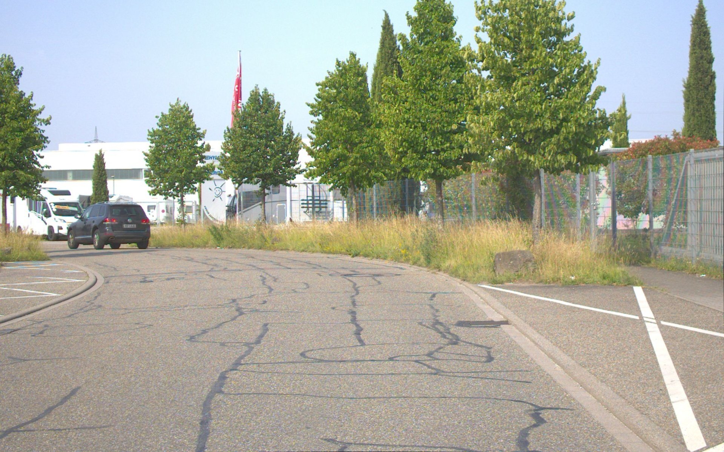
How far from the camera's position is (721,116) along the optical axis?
140 feet

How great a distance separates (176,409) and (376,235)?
2562cm

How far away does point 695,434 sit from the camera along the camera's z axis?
8239 millimetres

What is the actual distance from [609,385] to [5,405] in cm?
476

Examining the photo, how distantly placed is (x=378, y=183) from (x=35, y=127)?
1001 centimetres

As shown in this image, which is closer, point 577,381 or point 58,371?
point 577,381

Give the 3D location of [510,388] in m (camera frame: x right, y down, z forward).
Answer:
(1.22, 1.34, 10.44)

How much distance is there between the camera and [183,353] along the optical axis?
501 inches

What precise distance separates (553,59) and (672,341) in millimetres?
10111

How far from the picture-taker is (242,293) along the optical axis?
2039cm

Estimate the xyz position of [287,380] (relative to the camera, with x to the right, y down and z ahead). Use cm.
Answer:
(-60, 133, 1080)

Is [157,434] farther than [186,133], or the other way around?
[186,133]

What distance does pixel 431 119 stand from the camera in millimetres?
29698

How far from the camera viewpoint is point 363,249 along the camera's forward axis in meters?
34.7

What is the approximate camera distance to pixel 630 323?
48.1 feet

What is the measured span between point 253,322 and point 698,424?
7929 mm

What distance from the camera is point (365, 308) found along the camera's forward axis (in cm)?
1787

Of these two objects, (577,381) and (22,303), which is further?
(22,303)

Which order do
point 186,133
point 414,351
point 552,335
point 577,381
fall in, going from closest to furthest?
point 577,381 < point 414,351 < point 552,335 < point 186,133

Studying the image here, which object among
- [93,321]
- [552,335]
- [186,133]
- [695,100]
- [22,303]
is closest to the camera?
[552,335]

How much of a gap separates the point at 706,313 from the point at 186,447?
361 inches

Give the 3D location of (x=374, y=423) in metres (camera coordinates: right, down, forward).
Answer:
(0.10, 1.37, 8.82)

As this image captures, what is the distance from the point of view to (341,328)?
590 inches
